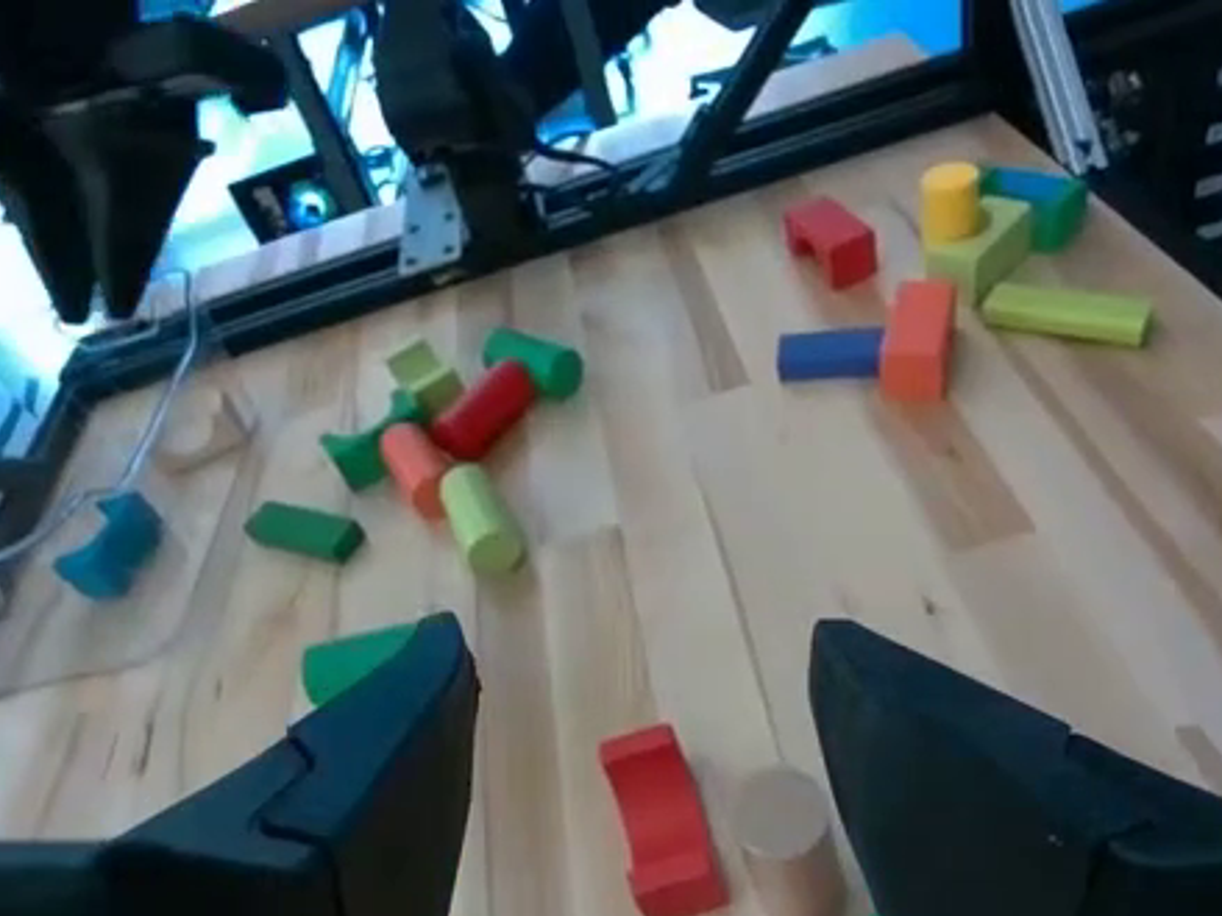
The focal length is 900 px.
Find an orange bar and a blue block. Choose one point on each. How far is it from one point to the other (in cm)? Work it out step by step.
Orange bar: at (919, 332), depth ≈ 44.7 cm
Blue block: at (101, 566), depth ≈ 52.4 cm
Difference across the image ≈ 46.3 cm
Depth difference = 52.4 - 44.7 = 7.7 cm
Straight-line distance = √(difference across the image² + depth difference²) = √(46.3² + 7.7²) = 46.9 cm
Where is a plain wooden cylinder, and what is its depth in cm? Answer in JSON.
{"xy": [783, 839], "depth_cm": 26.6}
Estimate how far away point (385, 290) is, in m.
0.69
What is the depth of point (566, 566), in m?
0.45
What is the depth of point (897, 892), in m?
0.09
